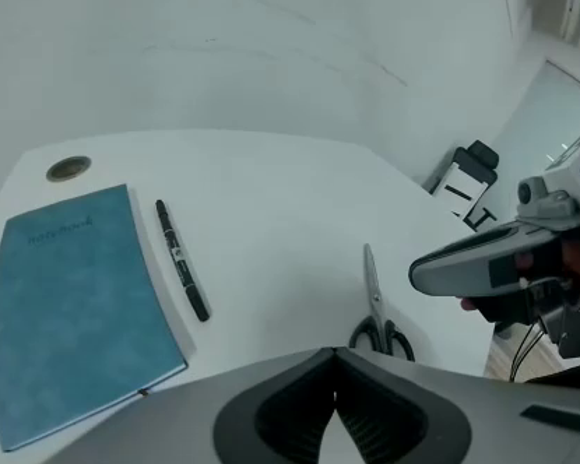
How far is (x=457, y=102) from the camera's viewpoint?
1119 mm

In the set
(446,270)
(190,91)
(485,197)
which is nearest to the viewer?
(446,270)

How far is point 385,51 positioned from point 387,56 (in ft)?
0.111

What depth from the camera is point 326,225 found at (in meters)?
0.275

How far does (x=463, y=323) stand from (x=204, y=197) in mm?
363

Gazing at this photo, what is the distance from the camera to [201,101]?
532 mm

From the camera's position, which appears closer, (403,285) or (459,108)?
(403,285)

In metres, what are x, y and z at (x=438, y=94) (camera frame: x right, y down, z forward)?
(0.862, -0.875, 0.971)

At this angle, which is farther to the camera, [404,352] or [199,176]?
[199,176]

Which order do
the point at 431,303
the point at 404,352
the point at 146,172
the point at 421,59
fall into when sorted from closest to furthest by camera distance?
the point at 404,352
the point at 431,303
the point at 146,172
the point at 421,59

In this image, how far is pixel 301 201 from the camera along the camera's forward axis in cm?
30.3

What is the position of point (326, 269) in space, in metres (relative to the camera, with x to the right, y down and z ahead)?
(0.038, 0.039, 0.217)

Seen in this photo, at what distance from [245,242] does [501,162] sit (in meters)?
2.564

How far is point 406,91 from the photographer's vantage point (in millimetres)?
856

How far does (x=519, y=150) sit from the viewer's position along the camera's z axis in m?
1.265

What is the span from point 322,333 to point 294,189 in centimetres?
22.3

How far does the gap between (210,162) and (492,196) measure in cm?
252.1

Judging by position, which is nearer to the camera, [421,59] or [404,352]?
[404,352]

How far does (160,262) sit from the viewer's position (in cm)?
17.4

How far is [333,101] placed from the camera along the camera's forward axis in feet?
2.412

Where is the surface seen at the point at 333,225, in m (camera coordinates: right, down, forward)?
(0.058, -0.009, 0.279)

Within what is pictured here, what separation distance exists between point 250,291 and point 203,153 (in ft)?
0.873

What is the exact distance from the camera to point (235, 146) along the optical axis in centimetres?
39.2
